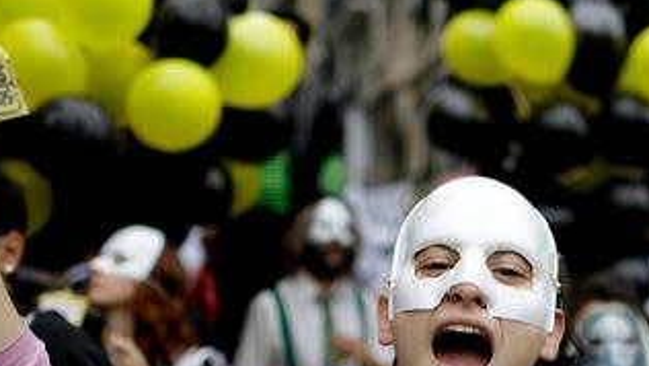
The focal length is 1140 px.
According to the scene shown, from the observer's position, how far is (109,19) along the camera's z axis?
13.2 ft

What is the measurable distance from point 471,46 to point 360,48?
24502 mm

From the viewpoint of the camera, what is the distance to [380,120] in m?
28.3

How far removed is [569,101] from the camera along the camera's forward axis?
5.91 m

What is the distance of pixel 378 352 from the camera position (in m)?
4.85

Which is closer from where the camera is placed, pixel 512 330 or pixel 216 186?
pixel 512 330

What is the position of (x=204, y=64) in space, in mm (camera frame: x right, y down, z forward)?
(-454, -452, 4472)

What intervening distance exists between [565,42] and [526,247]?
3970 millimetres

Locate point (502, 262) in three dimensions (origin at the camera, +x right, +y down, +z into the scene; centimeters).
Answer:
(26, 12, 167)

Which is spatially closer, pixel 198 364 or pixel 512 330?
pixel 512 330

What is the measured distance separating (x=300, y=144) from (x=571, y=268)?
2.54 m

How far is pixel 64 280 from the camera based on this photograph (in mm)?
4918

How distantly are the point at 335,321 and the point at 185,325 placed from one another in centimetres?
61

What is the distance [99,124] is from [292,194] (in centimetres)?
418

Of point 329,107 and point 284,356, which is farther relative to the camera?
point 329,107

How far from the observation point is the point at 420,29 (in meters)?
22.7

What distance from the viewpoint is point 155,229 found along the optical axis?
15.2ft

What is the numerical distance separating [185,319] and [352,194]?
4564 millimetres

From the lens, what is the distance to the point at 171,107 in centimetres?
421

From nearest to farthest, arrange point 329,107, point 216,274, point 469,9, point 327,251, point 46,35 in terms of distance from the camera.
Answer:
point 46,35
point 327,251
point 469,9
point 216,274
point 329,107

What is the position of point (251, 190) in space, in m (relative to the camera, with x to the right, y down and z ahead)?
(-0.34, 0.03, 5.51)

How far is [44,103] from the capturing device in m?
4.09

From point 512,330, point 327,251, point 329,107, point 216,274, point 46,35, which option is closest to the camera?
point 512,330
